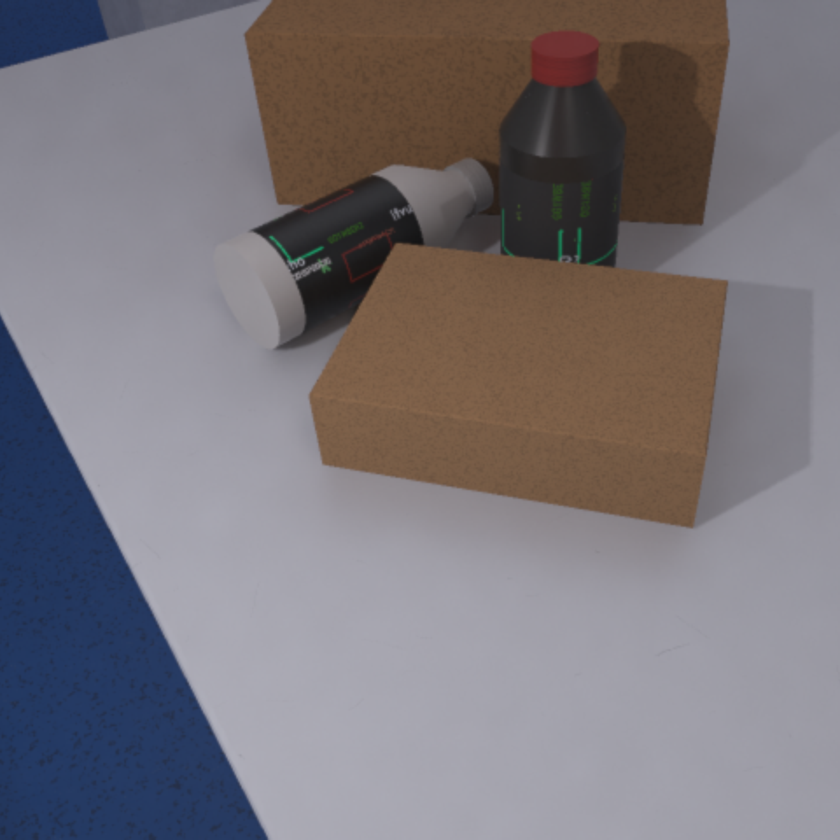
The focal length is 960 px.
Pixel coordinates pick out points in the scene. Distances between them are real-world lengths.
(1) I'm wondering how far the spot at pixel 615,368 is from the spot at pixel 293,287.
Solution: 15.9 cm.
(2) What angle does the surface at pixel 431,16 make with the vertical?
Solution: 90°.
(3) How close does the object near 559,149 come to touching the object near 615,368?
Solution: 1.0 cm.
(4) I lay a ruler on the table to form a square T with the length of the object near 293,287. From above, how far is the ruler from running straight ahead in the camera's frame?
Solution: 40°.
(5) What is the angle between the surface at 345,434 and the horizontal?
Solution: 90°.
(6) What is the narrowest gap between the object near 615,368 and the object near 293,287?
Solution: 0.4 cm.
